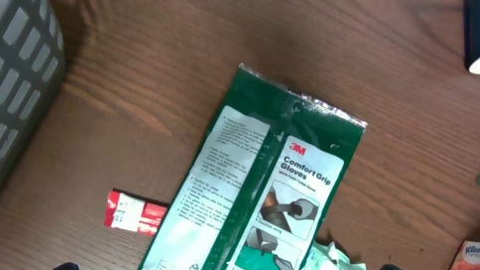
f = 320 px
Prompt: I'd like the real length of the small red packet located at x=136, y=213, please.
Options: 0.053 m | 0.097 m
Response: 0.053 m

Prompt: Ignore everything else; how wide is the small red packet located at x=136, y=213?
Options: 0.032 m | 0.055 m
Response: 0.032 m

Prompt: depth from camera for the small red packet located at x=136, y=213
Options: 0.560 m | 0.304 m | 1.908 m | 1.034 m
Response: 0.304 m

